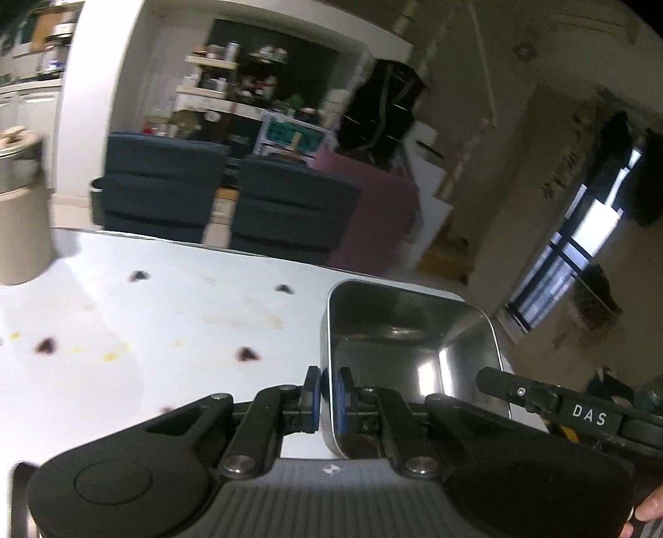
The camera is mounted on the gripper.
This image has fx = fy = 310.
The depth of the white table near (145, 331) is 0.38 meters.
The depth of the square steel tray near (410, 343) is 0.22 meters.
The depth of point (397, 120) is 1.78 meters.
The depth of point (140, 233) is 0.87 meters.
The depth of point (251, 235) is 0.96 meters.
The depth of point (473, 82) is 1.68 meters.
